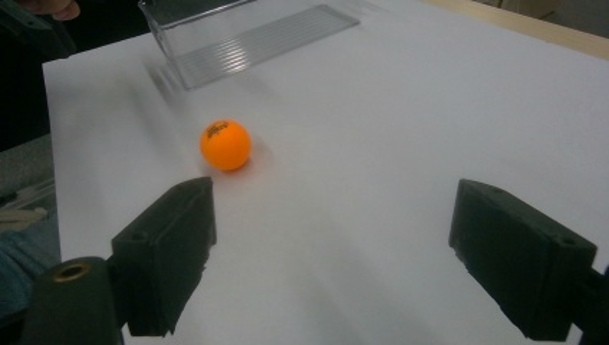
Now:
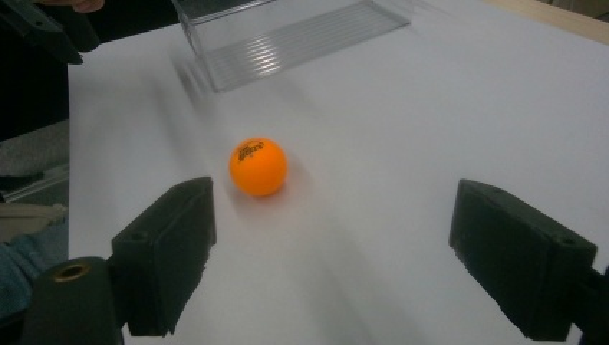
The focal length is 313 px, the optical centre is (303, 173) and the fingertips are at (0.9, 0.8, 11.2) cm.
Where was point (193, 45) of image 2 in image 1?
[164, 49]
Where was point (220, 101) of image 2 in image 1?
[192, 97]
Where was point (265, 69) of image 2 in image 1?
[231, 68]
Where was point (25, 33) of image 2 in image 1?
[18, 33]
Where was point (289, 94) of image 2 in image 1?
[255, 88]
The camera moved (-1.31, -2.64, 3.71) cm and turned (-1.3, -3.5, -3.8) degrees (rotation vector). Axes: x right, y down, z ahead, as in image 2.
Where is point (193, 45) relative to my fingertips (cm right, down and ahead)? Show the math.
Same point in image 1: (164, 49)
Lens distortion: small
With the camera's turn undone = (164, 49) rotated by (1.3, 3.5, 3.8) degrees = (194, 36)
Parallax in y = 36 - 45 = -9 px, too small to triangulate
Depth ≈ 29.5 cm
Right of the camera ≈ -10.5 cm
Down from the camera ≈ -12.2 cm
From the fingertips = (right, down, depth) - fingertips = (-10.5, -12.2, 29.5) - (0.9, 0.8, 11.2) = (-11.4, -13.0, 18.3) cm
Would the fingertips close on that exact spot? no
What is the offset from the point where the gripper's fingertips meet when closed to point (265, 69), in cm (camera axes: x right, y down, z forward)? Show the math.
Same point in image 1: (231, 68)
Lens distortion: small
With the camera's turn undone = (231, 68) rotated by (1.3, 3.5, 3.8) degrees = (258, 57)
Parallax in y = 57 - 69 = -12 px
Pixels from centre = 57 - 173 = -116 px
Depth = (focal length · move down - pixels from centre · move ahead) / parallax = (313 · (-2.64) - (-116) · 3.71) / (-12) = (-826.32 - (-430.36)) / (-12) = -395.96 / (-12) = 33.0 cm
Right of the camera = (x - centre x) · depth / focal length = (265 - 303) · 33.0 / 313 = -4.0 cm
Down from the camera = (y - centre y) · depth / focal length = (69 - 173) · 33.0 / 313 = -11.0 cm
From the fingertips = (right, down, depth) - fingertips = (-4.0, -11.0, 33.0) - (0.9, 0.8, 11.2) = (-4.9, -11.8, 21.8) cm
Would the fingertips close on that exact spot? no
